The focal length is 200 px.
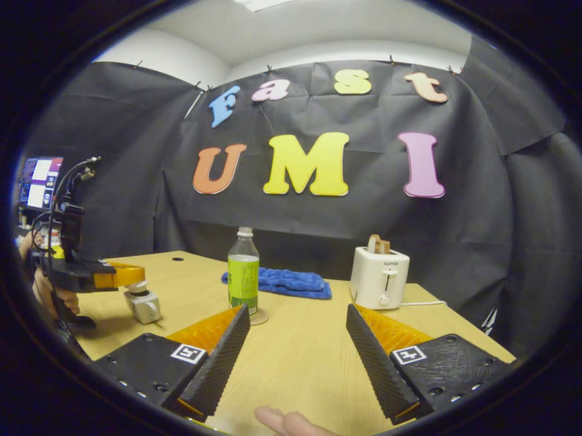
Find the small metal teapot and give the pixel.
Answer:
(144, 307)

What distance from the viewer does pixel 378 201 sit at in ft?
2.112

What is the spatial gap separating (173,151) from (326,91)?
114.5 centimetres

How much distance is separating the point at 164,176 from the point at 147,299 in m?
1.217

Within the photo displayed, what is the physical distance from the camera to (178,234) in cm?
101.9

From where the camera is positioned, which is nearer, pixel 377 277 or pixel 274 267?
pixel 377 277

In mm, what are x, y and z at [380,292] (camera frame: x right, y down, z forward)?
(212, 203, 400)

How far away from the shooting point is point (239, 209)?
86.9cm

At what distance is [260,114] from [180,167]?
25.76 inches

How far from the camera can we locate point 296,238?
74.2 cm

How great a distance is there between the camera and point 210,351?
0.071 m

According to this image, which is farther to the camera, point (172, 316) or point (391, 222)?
point (391, 222)

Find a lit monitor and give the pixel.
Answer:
(38, 181)

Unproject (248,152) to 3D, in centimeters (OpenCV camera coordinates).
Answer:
(-21.7, -37.0, 91.6)

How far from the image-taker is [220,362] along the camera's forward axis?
0.221 feet

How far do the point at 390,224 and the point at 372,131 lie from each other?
1.471 feet

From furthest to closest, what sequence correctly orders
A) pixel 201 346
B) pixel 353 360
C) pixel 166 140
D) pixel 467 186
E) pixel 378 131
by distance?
pixel 166 140, pixel 378 131, pixel 467 186, pixel 353 360, pixel 201 346

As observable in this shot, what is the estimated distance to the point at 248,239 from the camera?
0.377m

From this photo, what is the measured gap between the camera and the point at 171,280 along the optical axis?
0.500 metres
